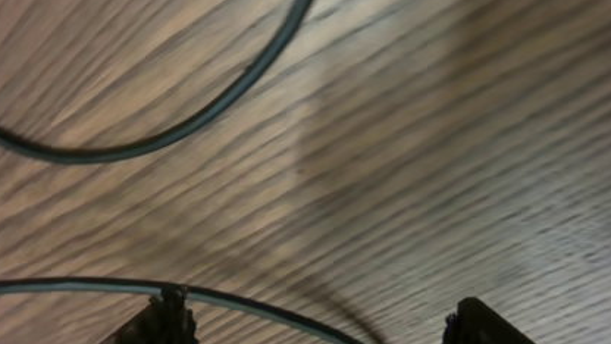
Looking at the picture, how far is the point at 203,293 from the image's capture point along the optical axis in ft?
0.537

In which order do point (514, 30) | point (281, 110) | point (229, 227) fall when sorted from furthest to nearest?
point (229, 227) > point (281, 110) > point (514, 30)

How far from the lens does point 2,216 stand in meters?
0.188

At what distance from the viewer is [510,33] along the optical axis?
122 mm

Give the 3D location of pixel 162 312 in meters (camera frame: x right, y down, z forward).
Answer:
(-0.025, 0.025, 0.086)

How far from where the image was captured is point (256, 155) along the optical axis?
153 millimetres

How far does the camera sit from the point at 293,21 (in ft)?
0.439

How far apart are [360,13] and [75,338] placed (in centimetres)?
17.4

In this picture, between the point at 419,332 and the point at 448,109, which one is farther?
the point at 419,332

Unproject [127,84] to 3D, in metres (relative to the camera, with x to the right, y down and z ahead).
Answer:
(-0.057, -0.028, 0.154)

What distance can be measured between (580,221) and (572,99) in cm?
3.7

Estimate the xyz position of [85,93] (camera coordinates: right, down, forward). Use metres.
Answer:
(-0.072, -0.026, 0.159)

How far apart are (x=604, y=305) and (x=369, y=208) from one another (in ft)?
0.258

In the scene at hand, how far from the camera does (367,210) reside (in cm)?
15.1

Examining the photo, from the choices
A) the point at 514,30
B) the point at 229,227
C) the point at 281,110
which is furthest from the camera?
the point at 229,227

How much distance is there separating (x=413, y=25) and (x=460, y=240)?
0.067m

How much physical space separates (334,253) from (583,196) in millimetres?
78

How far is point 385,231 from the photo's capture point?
0.153 meters

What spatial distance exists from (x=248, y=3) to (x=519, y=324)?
13.2 centimetres

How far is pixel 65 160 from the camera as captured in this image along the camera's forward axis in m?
0.169

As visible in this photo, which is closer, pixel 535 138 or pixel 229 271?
pixel 535 138

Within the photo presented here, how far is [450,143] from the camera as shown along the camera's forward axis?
0.137 m

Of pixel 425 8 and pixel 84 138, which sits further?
pixel 84 138
